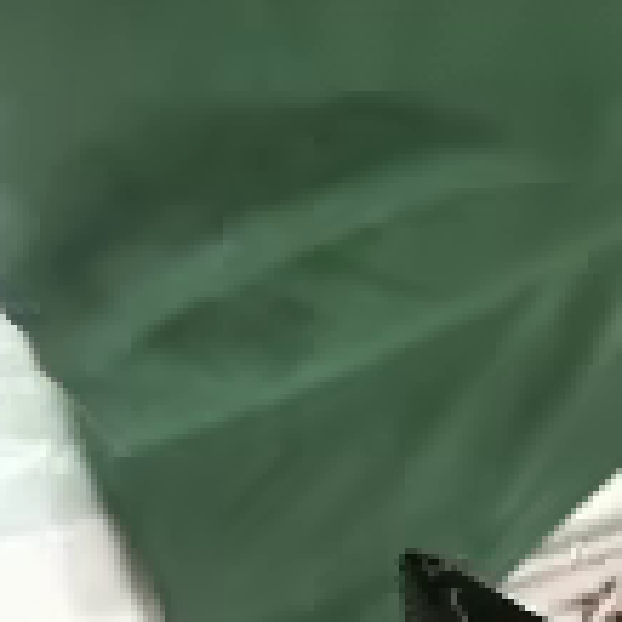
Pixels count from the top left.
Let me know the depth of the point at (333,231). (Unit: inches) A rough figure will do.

9 inches.

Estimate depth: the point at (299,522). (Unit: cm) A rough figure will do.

29 centimetres.

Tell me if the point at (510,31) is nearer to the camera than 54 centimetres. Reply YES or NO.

YES.

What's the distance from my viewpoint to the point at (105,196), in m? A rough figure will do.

0.20 metres.

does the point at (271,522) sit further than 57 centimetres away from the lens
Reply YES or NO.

NO.

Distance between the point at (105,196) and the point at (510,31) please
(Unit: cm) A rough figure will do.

8 centimetres.

